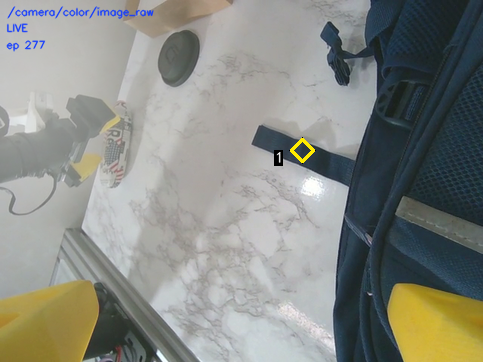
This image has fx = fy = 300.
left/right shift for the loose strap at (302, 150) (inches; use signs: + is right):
+2
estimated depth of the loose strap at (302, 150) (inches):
12
